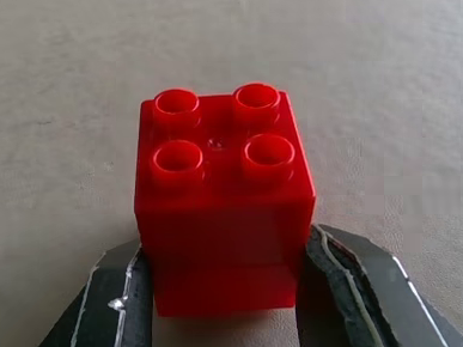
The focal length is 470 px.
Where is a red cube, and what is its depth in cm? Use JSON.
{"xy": [223, 192], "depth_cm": 8.2}
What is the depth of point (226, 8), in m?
0.18
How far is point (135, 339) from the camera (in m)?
0.07
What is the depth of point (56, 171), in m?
0.14
